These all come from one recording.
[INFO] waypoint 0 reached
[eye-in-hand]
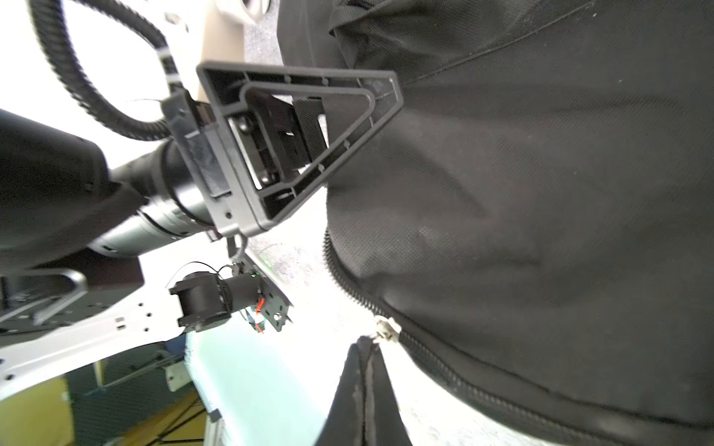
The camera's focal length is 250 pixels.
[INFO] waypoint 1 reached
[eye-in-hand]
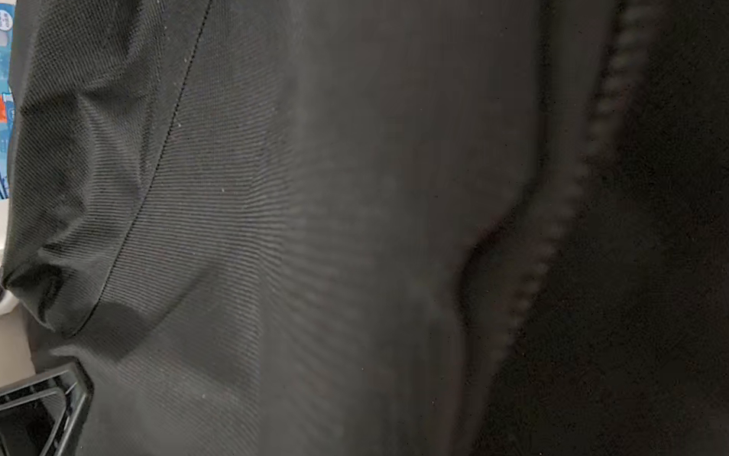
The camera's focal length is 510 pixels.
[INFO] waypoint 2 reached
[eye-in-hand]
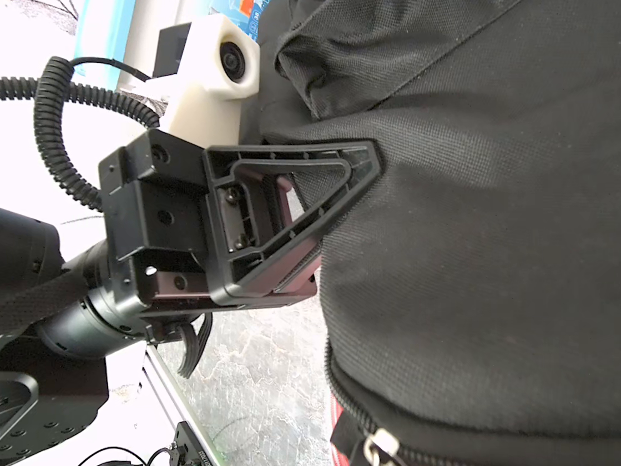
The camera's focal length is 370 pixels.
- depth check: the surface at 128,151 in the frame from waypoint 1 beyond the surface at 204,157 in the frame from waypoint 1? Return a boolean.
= true
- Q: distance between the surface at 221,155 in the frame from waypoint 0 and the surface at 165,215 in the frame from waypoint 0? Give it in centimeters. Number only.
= 6.5
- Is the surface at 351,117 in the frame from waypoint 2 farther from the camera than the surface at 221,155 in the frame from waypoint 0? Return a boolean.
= true
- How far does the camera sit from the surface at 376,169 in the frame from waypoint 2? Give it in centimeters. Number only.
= 14.3
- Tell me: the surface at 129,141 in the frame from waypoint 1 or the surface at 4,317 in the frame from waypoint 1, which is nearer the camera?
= surface at 129,141 in the frame from waypoint 1
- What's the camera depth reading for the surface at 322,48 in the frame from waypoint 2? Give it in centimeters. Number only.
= 16.9
